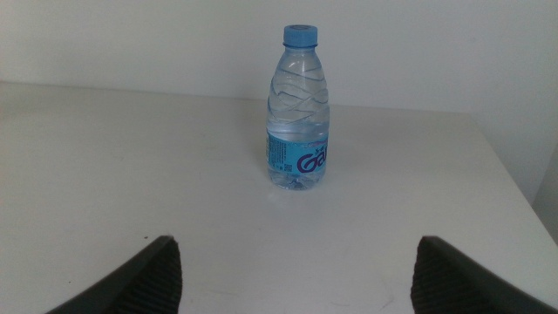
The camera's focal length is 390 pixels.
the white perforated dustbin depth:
Not in frame
